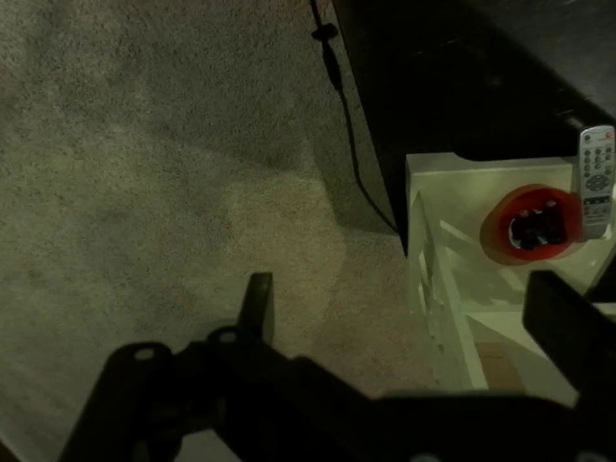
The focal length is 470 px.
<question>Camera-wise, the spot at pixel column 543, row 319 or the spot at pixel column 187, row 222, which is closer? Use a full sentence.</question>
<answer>Looking at the spot at pixel column 543, row 319 and the spot at pixel column 187, row 222, the camera sits closer to the spot at pixel column 543, row 319.</answer>
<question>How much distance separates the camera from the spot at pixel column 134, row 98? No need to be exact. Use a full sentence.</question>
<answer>In this image, the depth of the spot at pixel column 134, row 98 is roughly 1.2 meters.</answer>
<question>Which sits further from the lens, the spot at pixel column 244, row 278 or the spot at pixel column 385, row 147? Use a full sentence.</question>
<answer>When the spot at pixel column 385, row 147 and the spot at pixel column 244, row 278 are compared by camera distance, the farther is the spot at pixel column 244, row 278.</answer>
